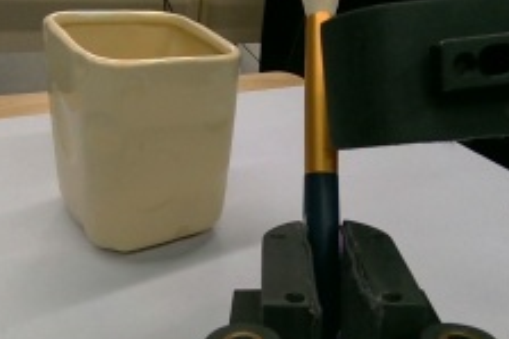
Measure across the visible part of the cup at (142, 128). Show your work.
Physical size ≈ 13.2 cm
Opposite edges: (142, 12), (142, 246)
Size in pixels = 246 - 12 = 234 px
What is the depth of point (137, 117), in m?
0.222
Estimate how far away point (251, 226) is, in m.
0.318
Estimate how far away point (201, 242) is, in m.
0.296
